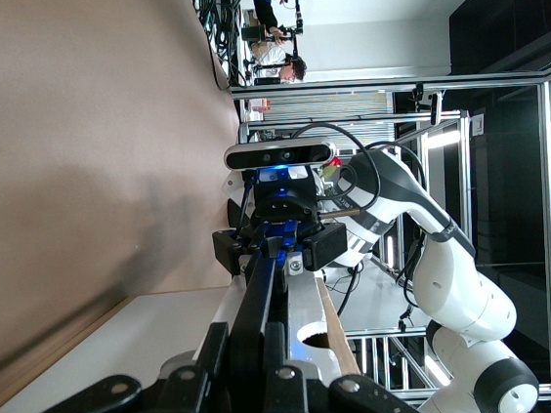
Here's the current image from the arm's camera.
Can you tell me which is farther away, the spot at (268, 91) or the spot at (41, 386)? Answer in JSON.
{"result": "spot at (268, 91)"}
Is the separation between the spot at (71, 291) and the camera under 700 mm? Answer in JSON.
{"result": true}
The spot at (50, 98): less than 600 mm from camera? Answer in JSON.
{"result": true}
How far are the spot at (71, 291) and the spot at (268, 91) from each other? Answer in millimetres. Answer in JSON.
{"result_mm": 1198}
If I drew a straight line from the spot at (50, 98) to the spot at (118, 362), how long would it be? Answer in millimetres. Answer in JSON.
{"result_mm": 203}
